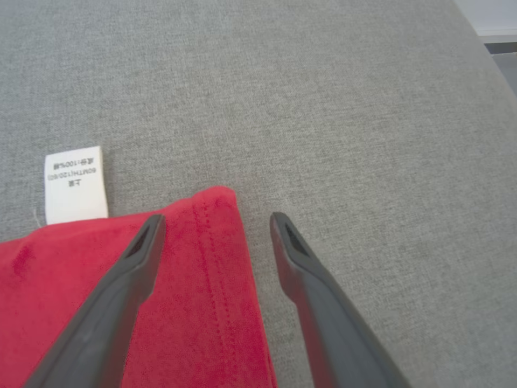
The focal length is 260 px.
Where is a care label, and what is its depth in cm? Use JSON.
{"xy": [74, 177], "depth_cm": 11.5}
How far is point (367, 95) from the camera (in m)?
0.135
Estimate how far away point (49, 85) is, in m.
0.129
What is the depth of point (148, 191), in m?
0.114
